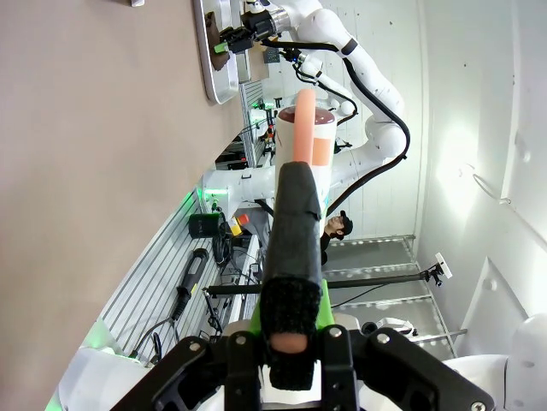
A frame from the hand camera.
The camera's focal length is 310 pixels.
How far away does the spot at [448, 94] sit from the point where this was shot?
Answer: 309.6 cm.
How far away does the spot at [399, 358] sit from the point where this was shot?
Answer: 8.6 cm.
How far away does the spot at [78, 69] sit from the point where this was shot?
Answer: 26.1 cm.
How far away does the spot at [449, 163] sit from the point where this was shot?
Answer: 338.5 cm.
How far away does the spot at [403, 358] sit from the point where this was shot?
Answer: 8.6 cm.
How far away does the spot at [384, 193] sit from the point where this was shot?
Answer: 450.1 cm.
